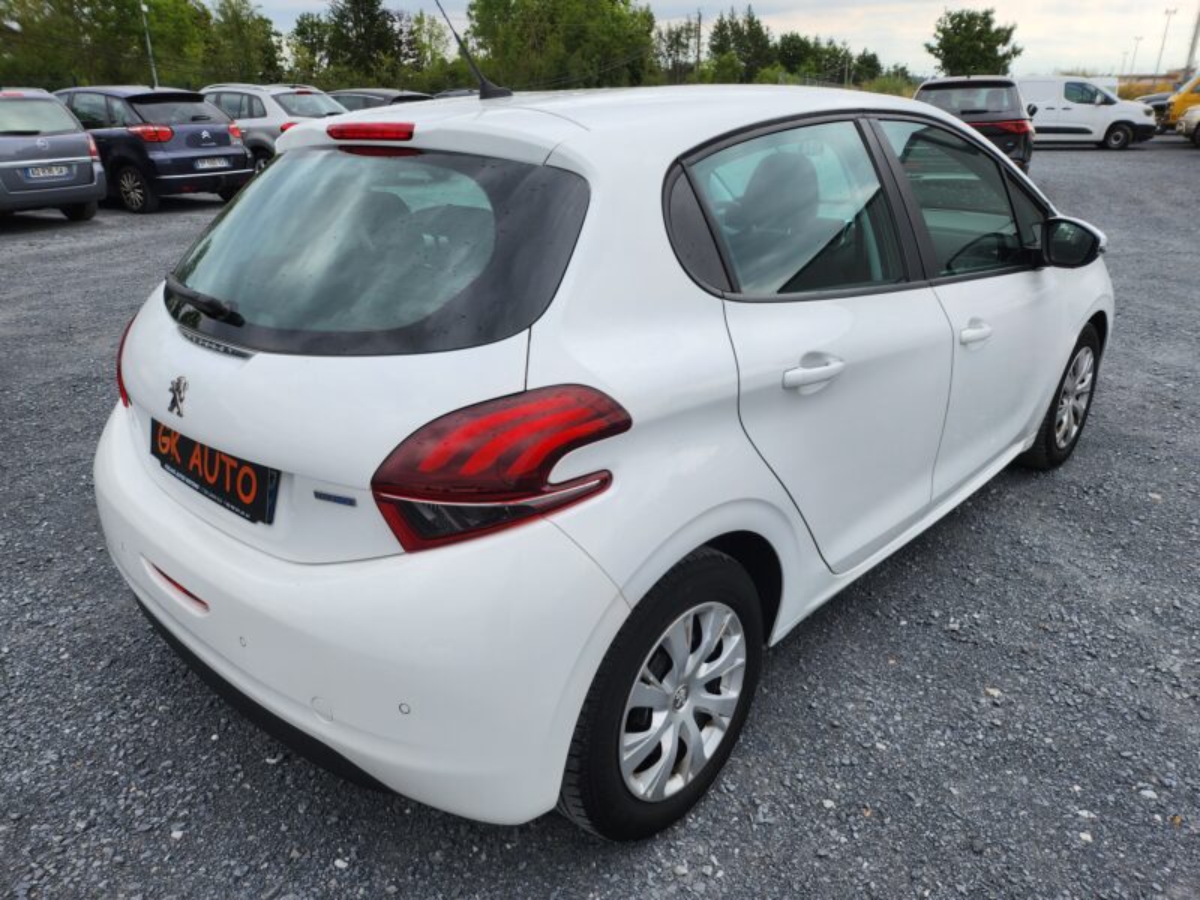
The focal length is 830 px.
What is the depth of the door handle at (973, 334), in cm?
210.6
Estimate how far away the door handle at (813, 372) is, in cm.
152.6
